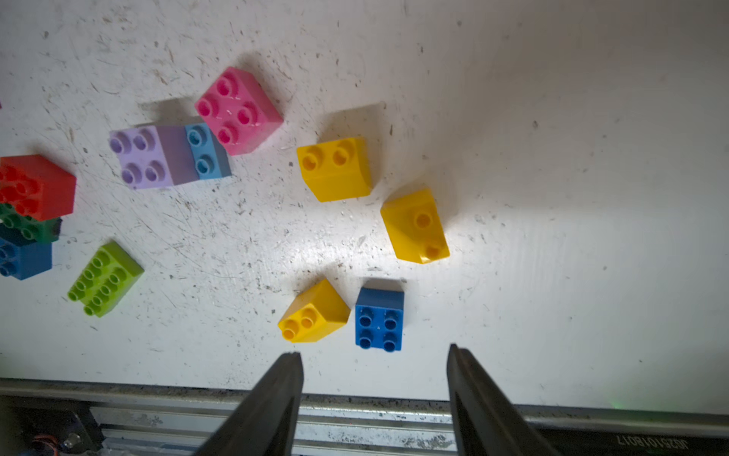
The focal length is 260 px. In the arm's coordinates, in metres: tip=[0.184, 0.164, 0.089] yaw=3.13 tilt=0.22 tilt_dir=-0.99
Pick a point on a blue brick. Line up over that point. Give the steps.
Blue brick: pixel (378, 309)
Where the gripper would land: (386, 266)
Error right in the image ≈ -0.004 m
Error up in the image ≈ -0.020 m
Image right, in the arm's axes = (cos(yaw), sin(yaw)) = (cos(3.13), sin(3.13)) = (-1.000, 0.012)
Image up, in the arm's axes = (-sin(yaw), cos(yaw)) = (-0.012, -1.000)
Move = error right × image right + error up × image up = -0.004 × (-1.000, 0.012) + (-0.020) × (-0.012, -1.000) = (0.004, 0.020) m
New position = tip + move = (0.184, 0.164) + (0.004, 0.020) = (0.188, 0.184) m
Length of the move = √(0.004² + 0.020²) = 0.02040 m
Lined up to begin with (within 0.02 m)? 0.02040 ≥ 0.02, so no
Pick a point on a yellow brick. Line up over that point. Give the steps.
Yellow brick: pixel (332, 163)
Where the gripper would land: (386, 266)
Error right in the image ≈ -0.026 m
Error up in the image ≈ 0.067 m
Image right, in the arm's axes = (cos(yaw), sin(yaw)) = (cos(3.13), sin(3.13)) = (-1.000, 0.012)
Image up, in the arm's axes = (-sin(yaw), cos(yaw)) = (-0.012, -1.000)
Move = error right × image right + error up × image up = -0.026 × (-1.000, 0.012) + 0.067 × (-0.012, -1.000) = (0.025, -0.067) m
New position = tip + move = (0.184, 0.164) + (0.025, -0.067) = (0.209, 0.097) m
Length of the move = √(0.025² + (-0.067)²) = 0.072 m
Lined up to begin with (within 0.02 m)? 0.072 ≥ 0.02, so no
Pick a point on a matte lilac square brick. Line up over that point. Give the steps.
Matte lilac square brick: pixel (153, 151)
Where the gripper would land: (386, 266)
Error right in the image ≈ -0.132 m
Error up in the image ≈ 0.071 m
Image right, in the arm's axes = (cos(yaw), sin(yaw)) = (cos(3.13), sin(3.13)) = (-1.000, 0.012)
Image up, in the arm's axes = (-sin(yaw), cos(yaw)) = (-0.012, -1.000)
Move = error right × image right + error up × image up = -0.132 × (-1.000, 0.012) + 0.071 × (-0.012, -1.000) = (0.131, -0.073) m
New position = tip + move = (0.184, 0.164) + (0.131, -0.073) = (0.315, 0.091) m
Length of the move = √(0.131² + (-0.073)²) = 0.150 m
Lined up to begin with (within 0.02 m)? 0.150 ≥ 0.02, so no
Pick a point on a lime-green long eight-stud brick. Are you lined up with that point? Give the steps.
Lime-green long eight-stud brick: pixel (110, 274)
Where the gripper would land: (386, 266)
Error right in the image ≈ -0.212 m
Error up in the image ≈ -0.015 m
Image right, in the arm's axes = (cos(yaw), sin(yaw)) = (cos(3.13), sin(3.13)) = (-1.000, 0.012)
Image up, in the arm's axes = (-sin(yaw), cos(yaw)) = (-0.012, -1.000)
Move = error right × image right + error up × image up = -0.212 × (-1.000, 0.012) + (-0.015) × (-0.012, -1.000) = (0.212, 0.012) m
New position = tip + move = (0.184, 0.164) + (0.212, 0.012) = (0.396, 0.176) m
Length of the move = √(0.212² + 0.012²) = 0.212 m
Lined up (within 0.02 m)? 0.212 ≥ 0.02, so no
